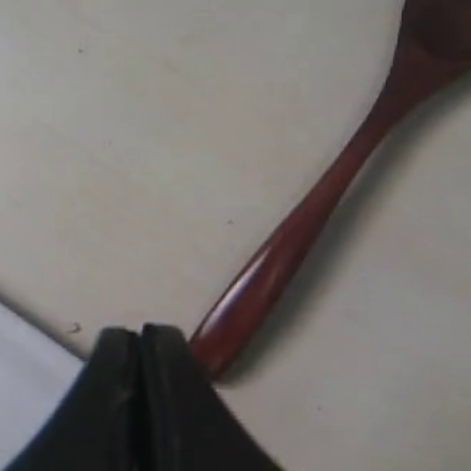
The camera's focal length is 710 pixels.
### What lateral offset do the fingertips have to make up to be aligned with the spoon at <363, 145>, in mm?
right by 72 millimeters

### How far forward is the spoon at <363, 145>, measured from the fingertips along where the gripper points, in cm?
about 11.7 centimeters

